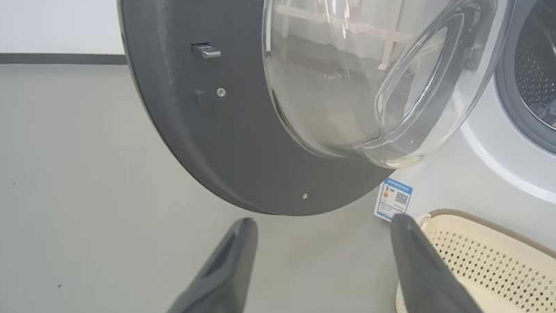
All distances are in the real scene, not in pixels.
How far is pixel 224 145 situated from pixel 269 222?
0.49m

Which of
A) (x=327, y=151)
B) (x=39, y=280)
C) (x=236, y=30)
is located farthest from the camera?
(x=39, y=280)

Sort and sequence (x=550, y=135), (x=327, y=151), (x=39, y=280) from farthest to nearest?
1. (x=39, y=280)
2. (x=550, y=135)
3. (x=327, y=151)

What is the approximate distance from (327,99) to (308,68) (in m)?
0.04

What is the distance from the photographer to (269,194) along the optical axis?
1.167ft

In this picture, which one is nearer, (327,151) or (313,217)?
(327,151)

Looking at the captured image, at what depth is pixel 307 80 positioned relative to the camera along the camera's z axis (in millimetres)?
291

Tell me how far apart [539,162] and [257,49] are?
1.646 feet

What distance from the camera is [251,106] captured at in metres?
0.29

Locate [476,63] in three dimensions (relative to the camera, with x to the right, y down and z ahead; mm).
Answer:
(230, -109, 366)

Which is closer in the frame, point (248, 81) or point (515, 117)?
point (248, 81)

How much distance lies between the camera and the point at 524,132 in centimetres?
49.3

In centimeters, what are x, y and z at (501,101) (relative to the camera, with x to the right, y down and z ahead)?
(35.9, -9.0, 49.7)

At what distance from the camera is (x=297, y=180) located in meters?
0.37

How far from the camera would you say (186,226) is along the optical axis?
2.513 ft

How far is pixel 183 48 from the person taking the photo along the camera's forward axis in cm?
24.3

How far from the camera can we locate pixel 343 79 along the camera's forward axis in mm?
287

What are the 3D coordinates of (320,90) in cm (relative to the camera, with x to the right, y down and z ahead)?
(3.8, -5.7, 29.8)

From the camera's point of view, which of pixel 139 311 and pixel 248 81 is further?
pixel 139 311

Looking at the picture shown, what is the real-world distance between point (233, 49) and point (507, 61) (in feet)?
1.43

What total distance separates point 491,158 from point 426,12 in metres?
0.36

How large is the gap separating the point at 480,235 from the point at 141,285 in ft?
2.03

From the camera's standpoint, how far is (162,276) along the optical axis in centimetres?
65.1
